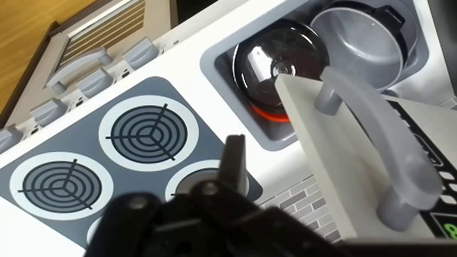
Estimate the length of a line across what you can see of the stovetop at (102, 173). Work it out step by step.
True size ≈ 25.3 cm
Opposite edges: (34, 216), (198, 115)
Size in pixels = √((198 - 34)² + (216 - 115)²) = 193 px
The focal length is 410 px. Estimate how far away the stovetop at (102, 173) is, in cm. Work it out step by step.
Depth = focal length · true size / size in pixels = 410 · 25.3 / 193 = 53.7 cm
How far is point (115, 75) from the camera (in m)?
0.517
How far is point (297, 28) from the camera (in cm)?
51.3
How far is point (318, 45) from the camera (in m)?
0.519
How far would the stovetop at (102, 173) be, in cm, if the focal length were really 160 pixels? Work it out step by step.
Depth = focal length · true size / size in pixels = 160 · 25.3 / 193 = 21.0 cm
